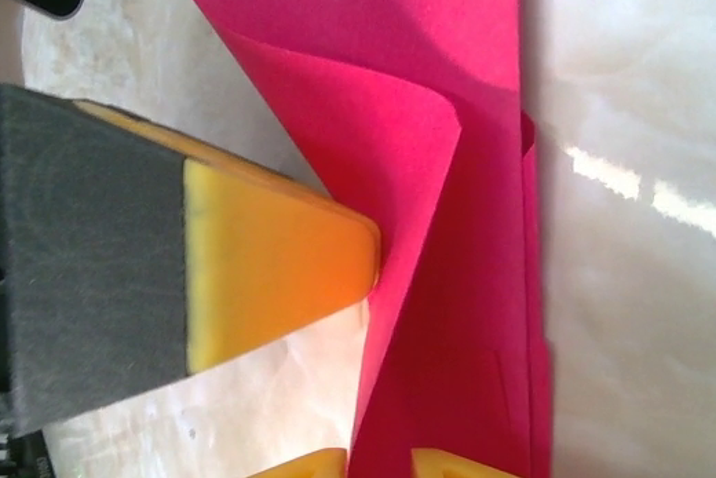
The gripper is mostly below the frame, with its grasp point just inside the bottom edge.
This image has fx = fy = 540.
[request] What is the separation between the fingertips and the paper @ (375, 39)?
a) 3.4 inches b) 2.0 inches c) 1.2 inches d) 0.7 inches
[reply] a)
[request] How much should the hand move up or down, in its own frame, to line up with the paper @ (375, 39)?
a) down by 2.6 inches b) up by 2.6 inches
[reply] b)
